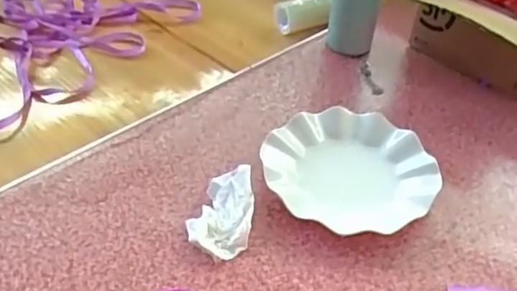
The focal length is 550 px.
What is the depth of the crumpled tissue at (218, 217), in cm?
53.8
